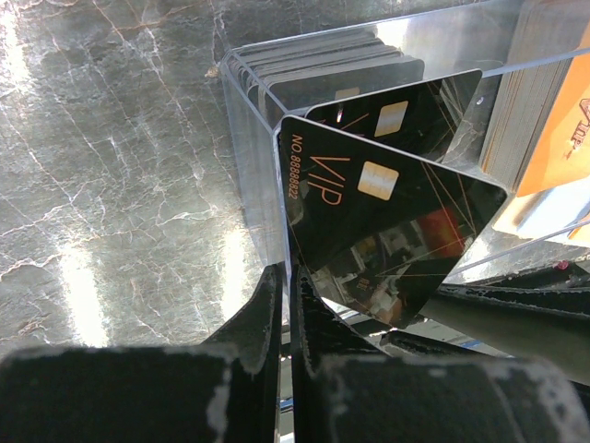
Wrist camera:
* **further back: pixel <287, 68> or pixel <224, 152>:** pixel <224, 152>
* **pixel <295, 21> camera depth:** 15 centimetres
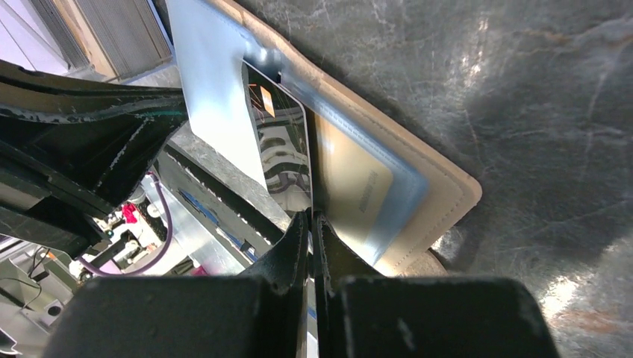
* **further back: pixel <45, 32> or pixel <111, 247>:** pixel <111, 247>
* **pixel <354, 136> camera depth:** 10 centimetres
